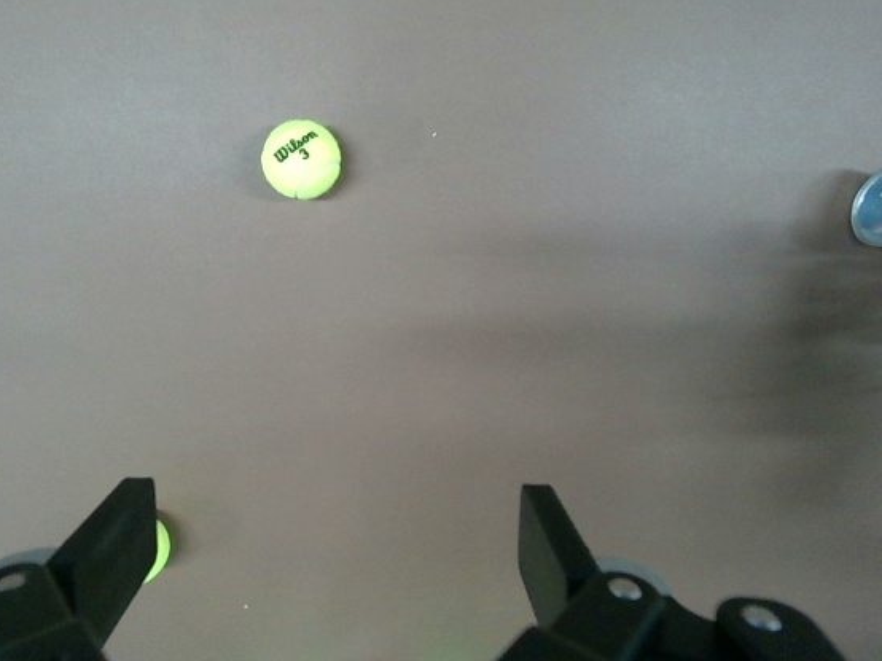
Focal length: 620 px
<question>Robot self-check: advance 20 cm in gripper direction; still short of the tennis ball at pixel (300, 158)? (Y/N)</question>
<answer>Y</answer>
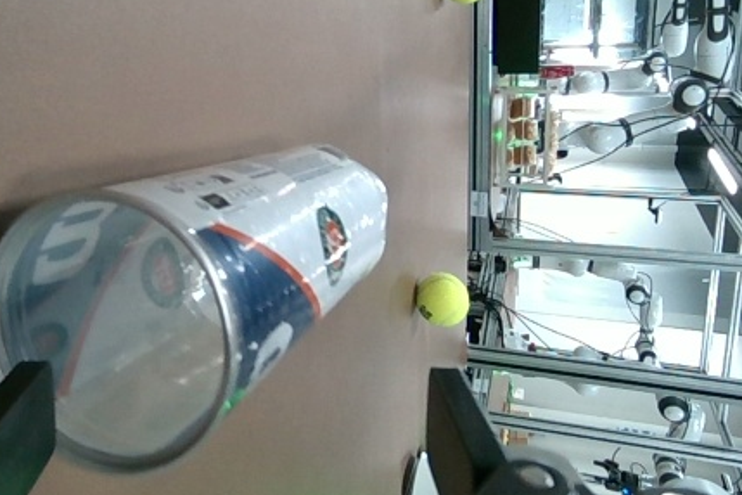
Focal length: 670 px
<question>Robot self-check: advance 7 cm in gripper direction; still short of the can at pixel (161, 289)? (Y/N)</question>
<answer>Y</answer>
